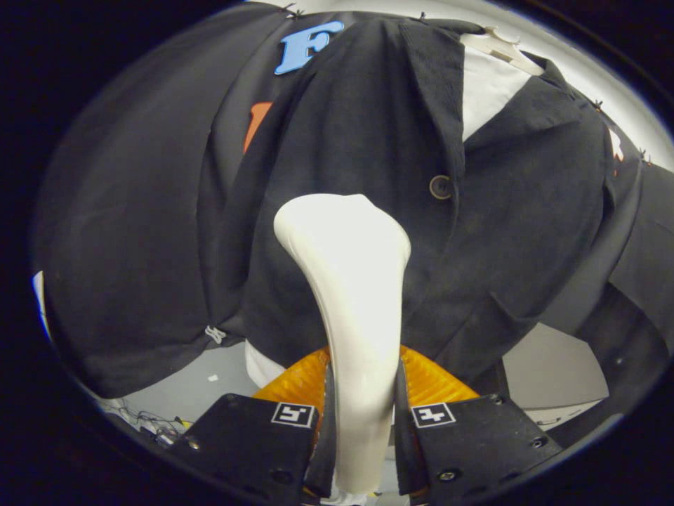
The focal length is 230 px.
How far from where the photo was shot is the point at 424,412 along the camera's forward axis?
0.058 meters

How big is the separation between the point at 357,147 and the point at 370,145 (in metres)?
0.010

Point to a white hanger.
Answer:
(503, 48)

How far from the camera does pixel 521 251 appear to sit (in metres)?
0.144

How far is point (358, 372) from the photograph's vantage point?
9.9cm

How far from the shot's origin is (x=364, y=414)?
0.087 meters

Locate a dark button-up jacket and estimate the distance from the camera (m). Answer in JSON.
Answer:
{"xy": [510, 211], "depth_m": 0.139}

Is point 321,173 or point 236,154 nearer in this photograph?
point 321,173

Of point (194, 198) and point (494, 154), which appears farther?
point (194, 198)

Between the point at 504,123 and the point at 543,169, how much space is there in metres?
0.057

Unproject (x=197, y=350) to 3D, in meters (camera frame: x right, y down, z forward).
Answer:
(-0.829, 0.618, 0.988)

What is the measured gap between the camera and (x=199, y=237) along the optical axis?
2.579 ft

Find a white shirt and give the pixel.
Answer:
(486, 88)

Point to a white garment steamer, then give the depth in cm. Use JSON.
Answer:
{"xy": [352, 295], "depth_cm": 11.6}

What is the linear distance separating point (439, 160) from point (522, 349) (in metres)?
0.382

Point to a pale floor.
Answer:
(194, 391)

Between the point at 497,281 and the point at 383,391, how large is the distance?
0.144m

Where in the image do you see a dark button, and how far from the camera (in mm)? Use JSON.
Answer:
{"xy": [440, 187], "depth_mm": 144}

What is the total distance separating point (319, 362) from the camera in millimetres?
111

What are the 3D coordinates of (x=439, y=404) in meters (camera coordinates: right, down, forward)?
(0.036, 0.067, 0.060)

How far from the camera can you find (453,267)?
0.164 meters

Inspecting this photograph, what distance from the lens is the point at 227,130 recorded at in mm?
607
